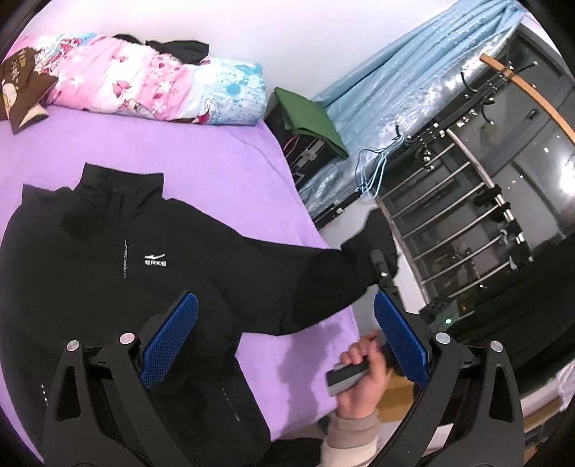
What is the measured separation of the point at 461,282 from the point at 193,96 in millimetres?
1413

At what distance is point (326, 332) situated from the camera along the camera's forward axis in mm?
546

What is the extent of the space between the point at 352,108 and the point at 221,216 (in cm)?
100.1

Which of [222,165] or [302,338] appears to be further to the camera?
[222,165]

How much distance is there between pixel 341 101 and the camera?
3.813 feet

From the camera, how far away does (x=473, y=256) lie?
76.3cm

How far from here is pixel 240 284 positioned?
49.0 cm

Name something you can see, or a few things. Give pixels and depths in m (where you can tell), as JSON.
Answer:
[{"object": "black jacket", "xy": [119, 259], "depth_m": 0.357}, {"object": "barred window", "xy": [467, 215]}, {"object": "brown pillow", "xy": [21, 89]}, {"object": "purple bed sheet", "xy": [201, 161], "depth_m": 0.668}, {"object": "green-topped stand", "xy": [308, 121], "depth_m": 0.955}]

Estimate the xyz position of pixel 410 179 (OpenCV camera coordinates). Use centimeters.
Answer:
(68.1, -29.5, 104.0)

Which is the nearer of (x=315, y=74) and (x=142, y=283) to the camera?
(x=142, y=283)

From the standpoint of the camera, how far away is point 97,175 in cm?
35.4

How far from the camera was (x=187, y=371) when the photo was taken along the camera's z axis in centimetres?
29.9

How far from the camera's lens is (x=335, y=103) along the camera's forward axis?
3.940 ft

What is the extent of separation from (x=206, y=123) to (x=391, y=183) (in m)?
0.976

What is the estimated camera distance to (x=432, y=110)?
30.73 inches

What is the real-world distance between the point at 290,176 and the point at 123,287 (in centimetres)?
71.6

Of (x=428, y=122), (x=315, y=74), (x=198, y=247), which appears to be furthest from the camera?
(x=315, y=74)

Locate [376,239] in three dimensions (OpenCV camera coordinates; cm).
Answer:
(13.1, 0.8, 30.2)
